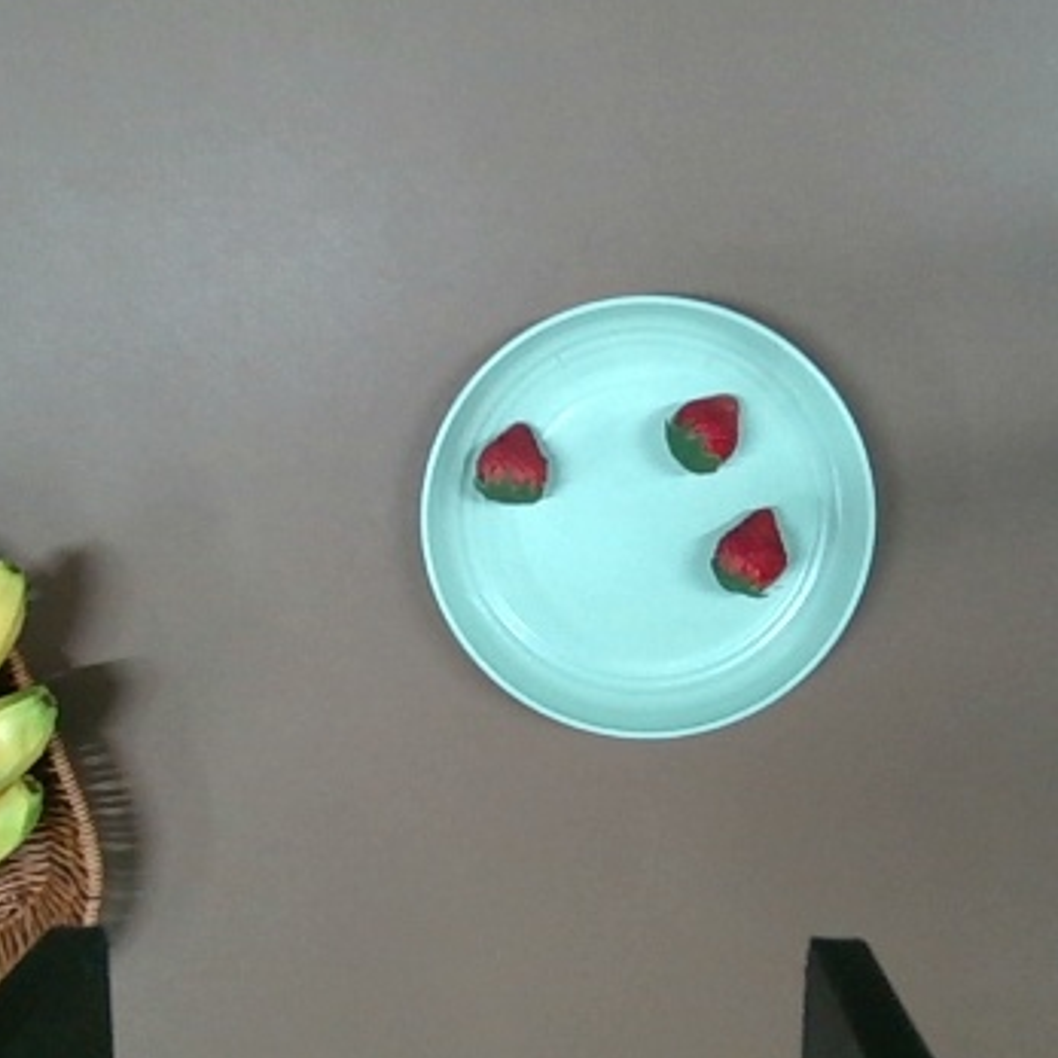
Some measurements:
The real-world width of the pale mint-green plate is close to 19.9cm.
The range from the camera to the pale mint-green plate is 55.3cm.
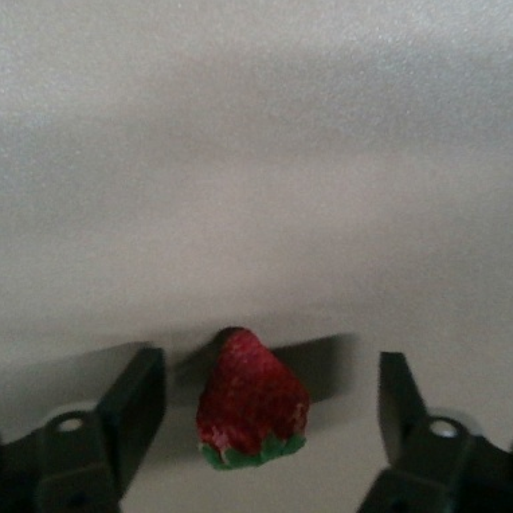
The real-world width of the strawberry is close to 3.0cm.
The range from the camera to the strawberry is 13.5cm.
